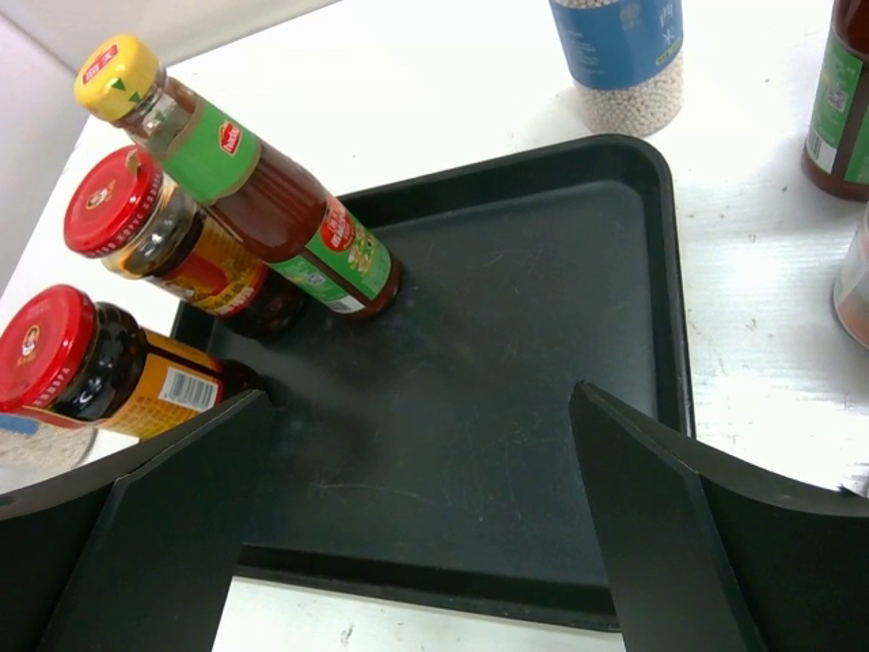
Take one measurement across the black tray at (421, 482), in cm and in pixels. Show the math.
Actual size ≈ 24.2 cm
Opposite edges: (416, 180), (457, 608)
Size in the image = √((457 − 416)² + (608 − 180)²) = 430 px
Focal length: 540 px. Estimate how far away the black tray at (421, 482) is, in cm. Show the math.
Depth = focal length × actual size / size in the image = 540 × 24.2 / 430 = 30.4 cm
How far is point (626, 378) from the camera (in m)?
0.257
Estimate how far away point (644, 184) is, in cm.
28.2
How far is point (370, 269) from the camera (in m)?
0.311
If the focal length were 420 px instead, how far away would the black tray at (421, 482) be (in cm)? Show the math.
Depth = focal length × actual size / size in the image = 420 × 24.2 / 430 = 23.6 cm
